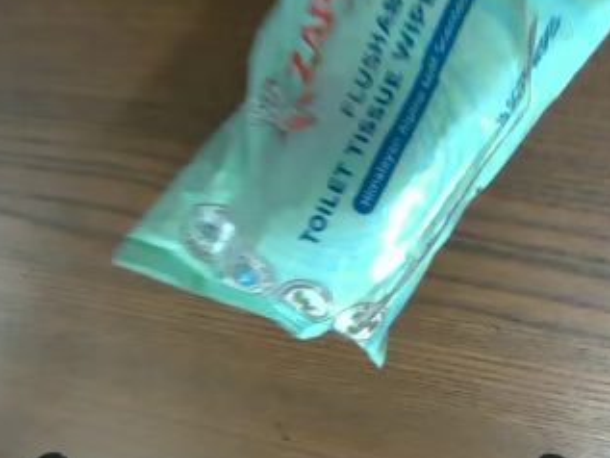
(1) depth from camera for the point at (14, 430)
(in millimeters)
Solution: Looks like 248 mm.
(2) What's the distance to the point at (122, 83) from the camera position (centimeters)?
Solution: Looks like 18 cm.
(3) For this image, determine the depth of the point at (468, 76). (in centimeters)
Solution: It's roughly 12 cm from the lens.
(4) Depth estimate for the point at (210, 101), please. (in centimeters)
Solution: Roughly 18 cm from the viewpoint.
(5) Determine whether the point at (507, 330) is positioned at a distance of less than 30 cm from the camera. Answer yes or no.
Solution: yes
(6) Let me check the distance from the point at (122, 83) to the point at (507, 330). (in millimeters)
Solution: About 132 mm.
